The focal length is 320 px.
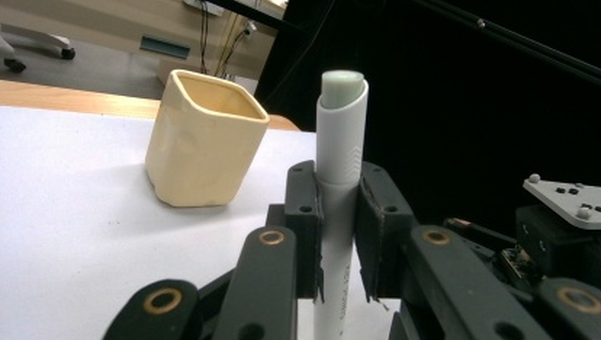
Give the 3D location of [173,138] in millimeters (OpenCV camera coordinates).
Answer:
(-107, -26, 264)

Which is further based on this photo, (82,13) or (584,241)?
(82,13)

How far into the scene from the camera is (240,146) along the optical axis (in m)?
0.284

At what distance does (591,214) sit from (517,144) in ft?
3.255

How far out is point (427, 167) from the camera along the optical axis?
1229mm

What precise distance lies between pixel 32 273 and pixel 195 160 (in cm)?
13.0

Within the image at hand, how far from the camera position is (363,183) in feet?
0.314

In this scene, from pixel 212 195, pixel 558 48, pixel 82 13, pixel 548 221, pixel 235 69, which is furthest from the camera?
pixel 235 69

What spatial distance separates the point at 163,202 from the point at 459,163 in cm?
110.3

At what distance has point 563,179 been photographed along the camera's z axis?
93.4 centimetres

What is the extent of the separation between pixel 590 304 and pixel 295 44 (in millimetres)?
1494

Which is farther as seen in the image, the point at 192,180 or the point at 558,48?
the point at 558,48

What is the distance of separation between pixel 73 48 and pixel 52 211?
6.326 ft

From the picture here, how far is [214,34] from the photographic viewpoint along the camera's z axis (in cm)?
149.7

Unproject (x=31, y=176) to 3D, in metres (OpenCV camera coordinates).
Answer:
(-0.221, 0.005, 0.256)

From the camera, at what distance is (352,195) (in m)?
0.095

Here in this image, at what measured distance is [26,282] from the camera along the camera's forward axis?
0.192 metres

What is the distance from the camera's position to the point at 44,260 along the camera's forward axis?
207 millimetres

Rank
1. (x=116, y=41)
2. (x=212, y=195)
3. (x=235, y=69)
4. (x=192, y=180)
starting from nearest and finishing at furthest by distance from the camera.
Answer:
(x=192, y=180)
(x=212, y=195)
(x=116, y=41)
(x=235, y=69)

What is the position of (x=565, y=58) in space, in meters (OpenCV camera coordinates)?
(0.748, -0.314, 0.878)

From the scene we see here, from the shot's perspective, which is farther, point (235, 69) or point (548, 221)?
point (235, 69)

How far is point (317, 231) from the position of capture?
0.261 ft

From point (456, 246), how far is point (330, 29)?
1510 mm
